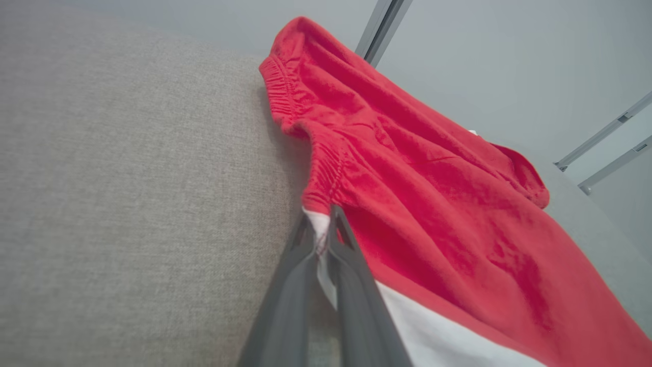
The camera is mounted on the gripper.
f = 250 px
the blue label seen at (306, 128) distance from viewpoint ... no blue label visible
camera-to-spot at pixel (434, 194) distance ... 0.157 meters
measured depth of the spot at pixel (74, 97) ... 0.123 meters
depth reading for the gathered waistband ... 0.181 meters
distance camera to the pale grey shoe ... not in frame
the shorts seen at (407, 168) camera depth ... 0.165 meters
